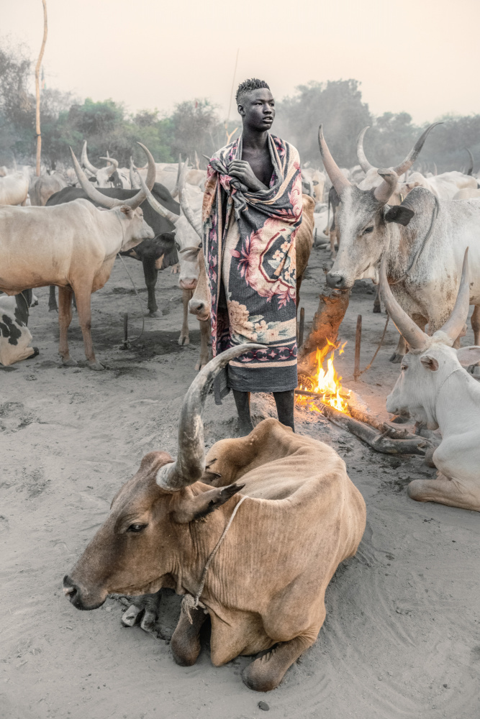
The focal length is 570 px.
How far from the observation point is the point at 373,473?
3.96m

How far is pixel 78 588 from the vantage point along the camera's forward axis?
2111 millimetres

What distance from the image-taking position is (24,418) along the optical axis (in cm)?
496

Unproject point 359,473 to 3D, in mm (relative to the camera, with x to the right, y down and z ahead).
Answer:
(832, 794, 3951)

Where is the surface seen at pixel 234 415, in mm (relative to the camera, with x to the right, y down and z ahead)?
(-39, 442, 4441)

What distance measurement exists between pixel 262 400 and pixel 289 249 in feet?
5.12

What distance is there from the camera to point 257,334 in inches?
137

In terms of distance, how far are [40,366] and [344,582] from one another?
14.6 ft

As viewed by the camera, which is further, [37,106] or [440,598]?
[37,106]

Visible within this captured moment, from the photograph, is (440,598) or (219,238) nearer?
(440,598)

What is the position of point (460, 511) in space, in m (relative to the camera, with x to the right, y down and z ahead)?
(1.33, 0.92, 3.42)

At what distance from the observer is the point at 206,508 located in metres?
2.00

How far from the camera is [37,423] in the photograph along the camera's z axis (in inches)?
191

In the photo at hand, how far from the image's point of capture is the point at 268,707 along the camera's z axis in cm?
219

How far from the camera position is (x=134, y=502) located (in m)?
2.06

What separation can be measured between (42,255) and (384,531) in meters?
4.29

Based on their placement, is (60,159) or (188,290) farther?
(60,159)

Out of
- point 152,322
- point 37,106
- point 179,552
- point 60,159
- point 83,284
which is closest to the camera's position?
point 179,552

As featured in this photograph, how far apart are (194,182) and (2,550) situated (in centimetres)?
1177

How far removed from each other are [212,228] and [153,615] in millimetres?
2202

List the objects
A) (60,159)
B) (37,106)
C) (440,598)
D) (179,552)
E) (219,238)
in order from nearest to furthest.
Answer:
(179,552)
(440,598)
(219,238)
(37,106)
(60,159)

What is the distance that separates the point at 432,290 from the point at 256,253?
7.02 ft

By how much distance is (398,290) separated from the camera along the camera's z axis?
5062 mm
